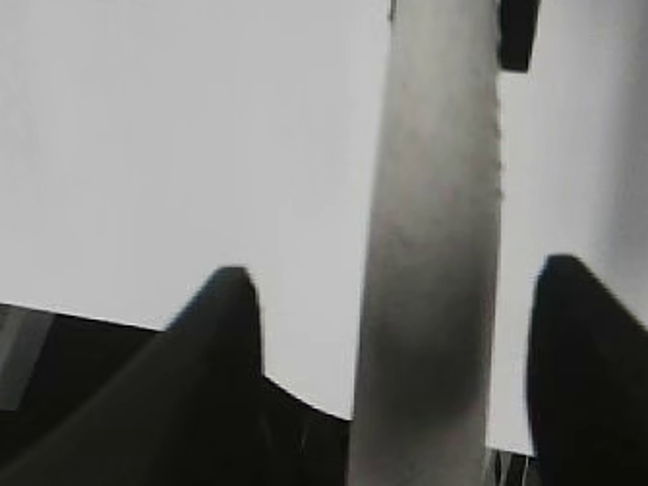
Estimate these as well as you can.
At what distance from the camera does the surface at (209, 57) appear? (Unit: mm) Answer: 277 mm.
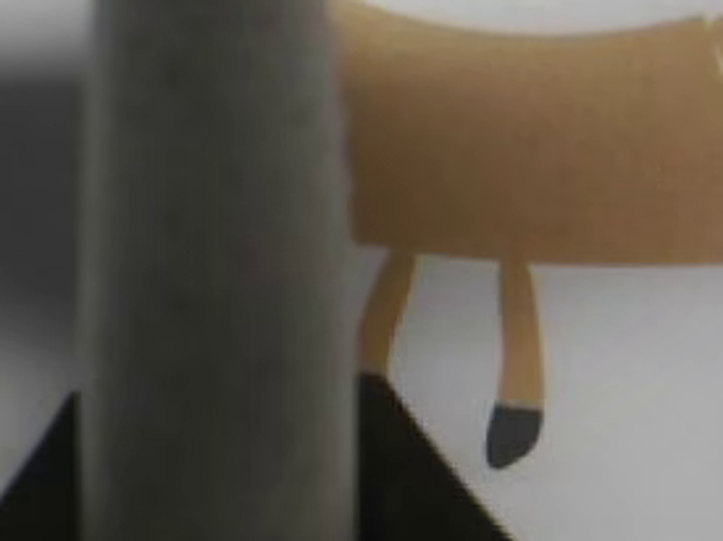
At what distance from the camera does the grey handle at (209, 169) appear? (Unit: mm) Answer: 85 mm.
